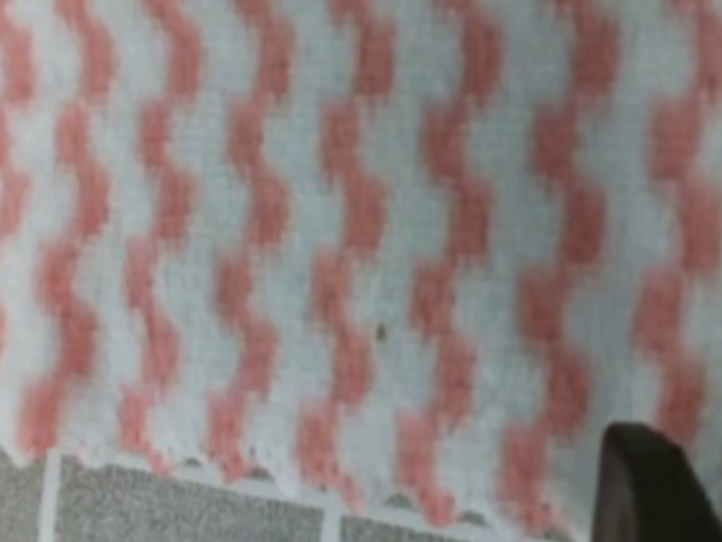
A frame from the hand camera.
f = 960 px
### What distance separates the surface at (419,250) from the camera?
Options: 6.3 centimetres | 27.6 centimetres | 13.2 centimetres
13.2 centimetres

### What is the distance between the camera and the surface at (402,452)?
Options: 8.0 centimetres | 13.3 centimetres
13.3 centimetres

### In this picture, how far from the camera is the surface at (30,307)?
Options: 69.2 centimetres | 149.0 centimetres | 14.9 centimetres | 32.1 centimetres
14.9 centimetres

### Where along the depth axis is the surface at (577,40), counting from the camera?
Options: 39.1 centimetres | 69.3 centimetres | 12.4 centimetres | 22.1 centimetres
12.4 centimetres

